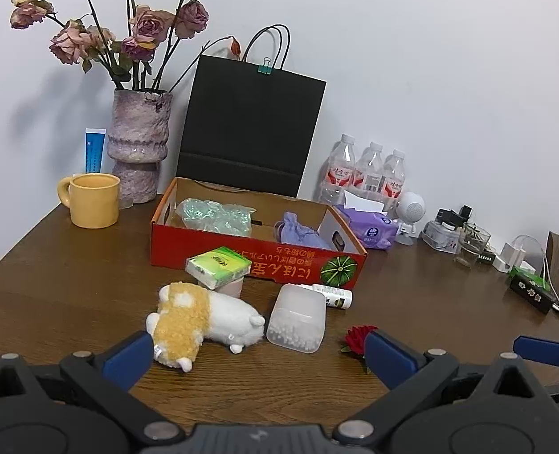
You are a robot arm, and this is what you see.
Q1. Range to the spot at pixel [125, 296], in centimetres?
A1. Around 39.0 cm

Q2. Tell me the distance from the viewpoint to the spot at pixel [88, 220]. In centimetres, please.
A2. Around 51.6 cm

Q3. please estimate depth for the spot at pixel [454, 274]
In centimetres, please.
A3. Around 74.1 cm

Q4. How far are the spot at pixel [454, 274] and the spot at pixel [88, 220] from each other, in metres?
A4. Around 0.811 m

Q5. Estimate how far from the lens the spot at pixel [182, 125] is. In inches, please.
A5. Around 28.3 in

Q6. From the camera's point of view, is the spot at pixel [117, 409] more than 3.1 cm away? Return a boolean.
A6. True

